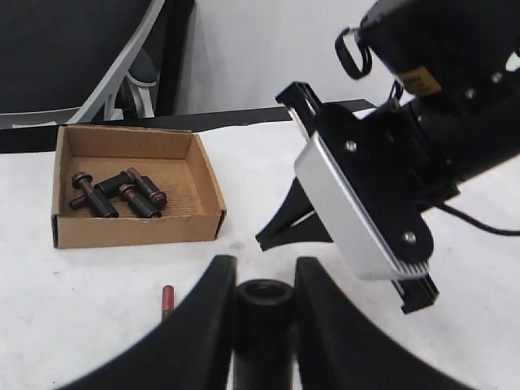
Can you estimate how wide the cardboard box actually is? Tell me briefly.
Answer: Looks like 0.159 metres.
Report the depth value at the cardboard box. Tell me briefly.
Answer: Close to 0.527 metres.
What's the as-the-crow-flies distance from the copper bolt seen at (168, 292) to the cardboard box seen at (171, 156)? Tell me briefly.
Answer: Roughly 0.225 metres.
So how far away from us is the copper bolt seen at (168, 292) in this picture? Answer in a sentence.
Answer: The copper bolt seen at (168, 292) sits about 0.346 metres away.
